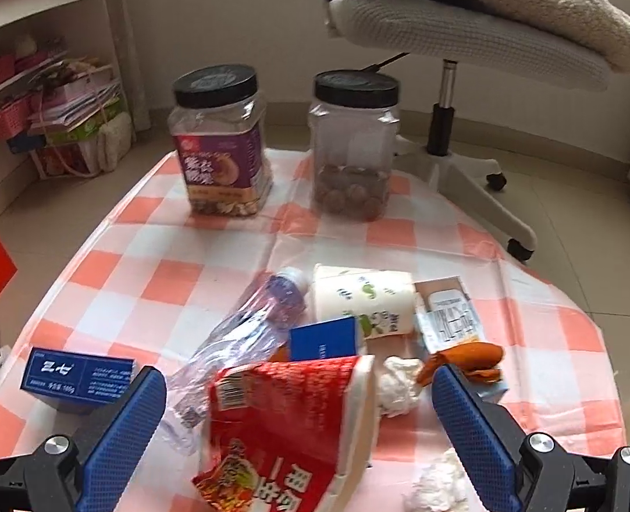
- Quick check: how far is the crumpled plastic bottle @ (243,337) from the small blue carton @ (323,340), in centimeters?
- ~5.7 centimeters
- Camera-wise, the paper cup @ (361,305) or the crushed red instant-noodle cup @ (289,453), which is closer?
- Going with the crushed red instant-noodle cup.
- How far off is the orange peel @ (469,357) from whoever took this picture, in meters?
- That's 0.230 meters.
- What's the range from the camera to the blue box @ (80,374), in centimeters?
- Around 20.8 centimeters.
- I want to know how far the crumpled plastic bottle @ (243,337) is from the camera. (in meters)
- The camera is 0.246 meters from the crumpled plastic bottle @ (243,337).
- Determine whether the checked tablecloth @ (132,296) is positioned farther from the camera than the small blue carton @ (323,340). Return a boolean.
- true
